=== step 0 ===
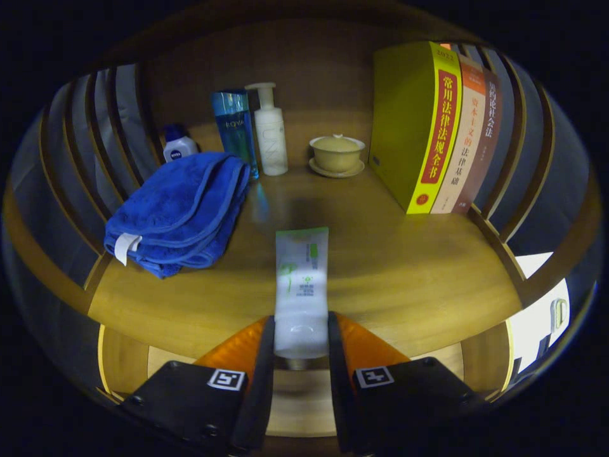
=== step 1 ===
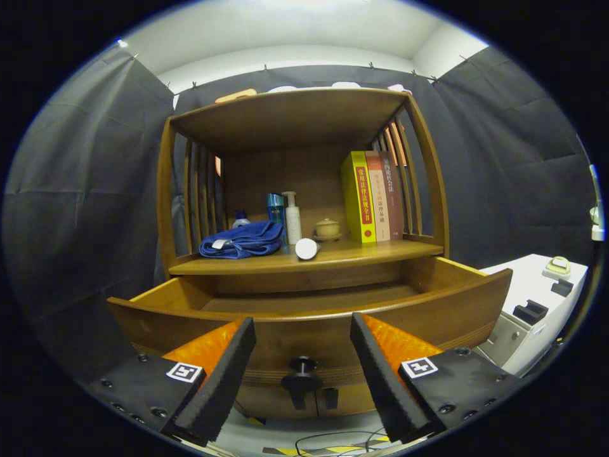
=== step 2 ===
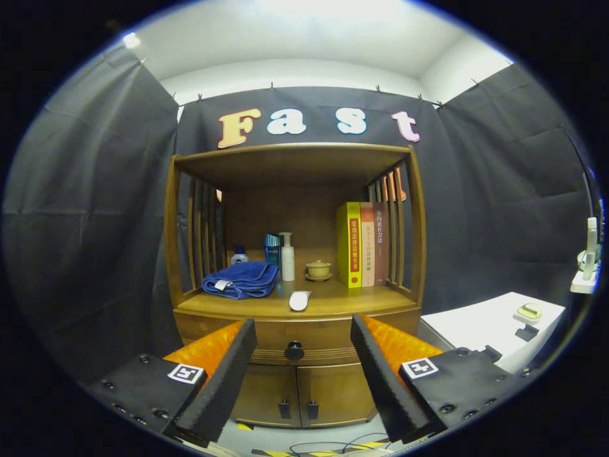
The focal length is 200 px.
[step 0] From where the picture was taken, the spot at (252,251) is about 22.6 centimeters away.
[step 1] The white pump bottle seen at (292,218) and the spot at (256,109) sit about 40.7 centimeters from each other.
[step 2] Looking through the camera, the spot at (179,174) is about 45.5 centimeters away.
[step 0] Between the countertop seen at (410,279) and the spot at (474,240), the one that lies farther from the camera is the spot at (474,240).
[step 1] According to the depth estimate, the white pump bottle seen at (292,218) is 67.8 centimeters from the camera.
